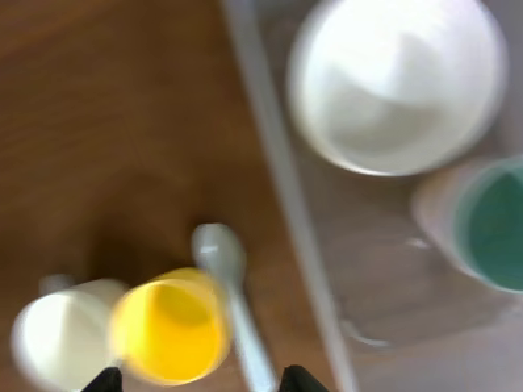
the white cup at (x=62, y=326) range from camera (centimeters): 33.1
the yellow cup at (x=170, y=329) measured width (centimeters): 8.7
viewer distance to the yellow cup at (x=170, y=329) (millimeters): 332
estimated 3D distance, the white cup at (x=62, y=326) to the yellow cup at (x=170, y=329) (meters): 0.084
